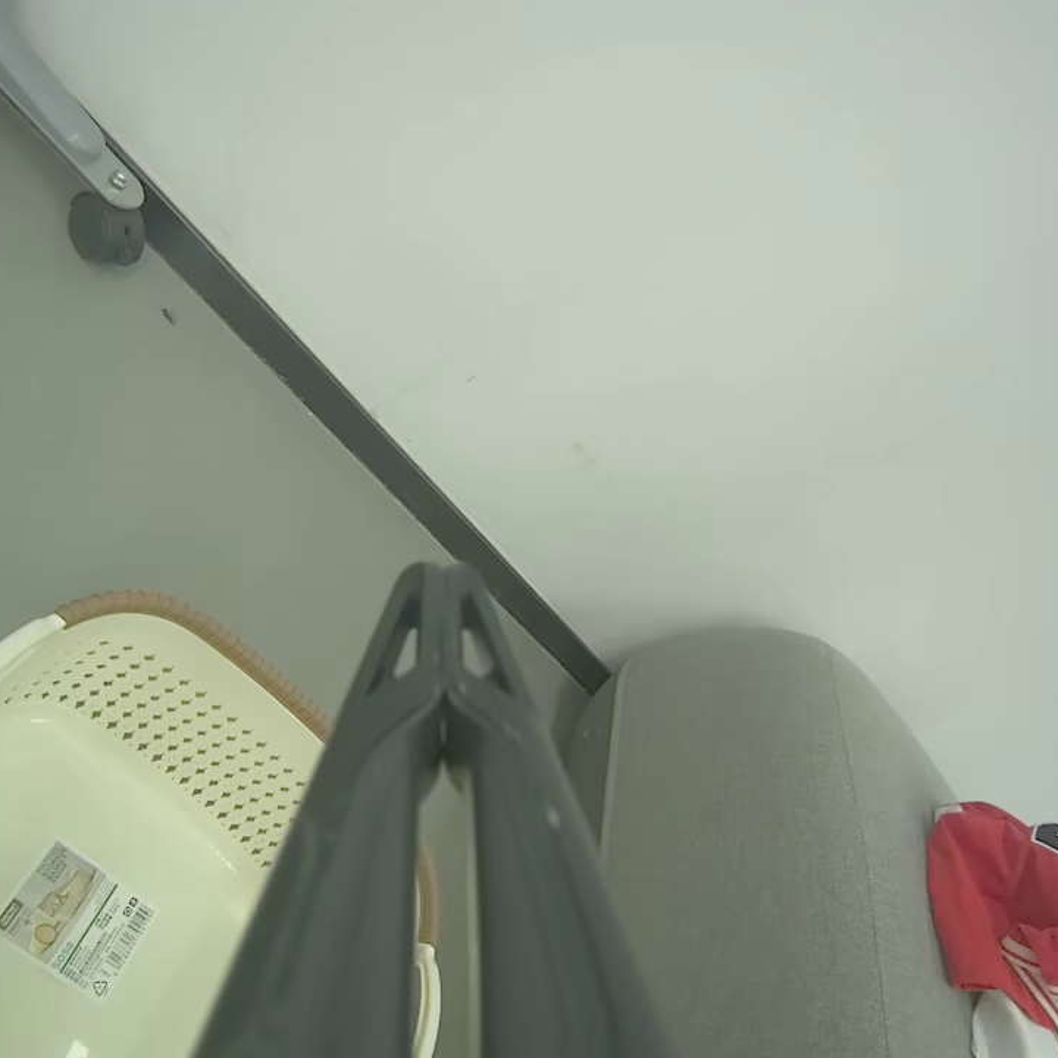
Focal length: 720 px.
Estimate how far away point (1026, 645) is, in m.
0.73
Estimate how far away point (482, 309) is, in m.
0.65
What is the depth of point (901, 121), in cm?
48.2
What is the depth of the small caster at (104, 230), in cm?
61.1
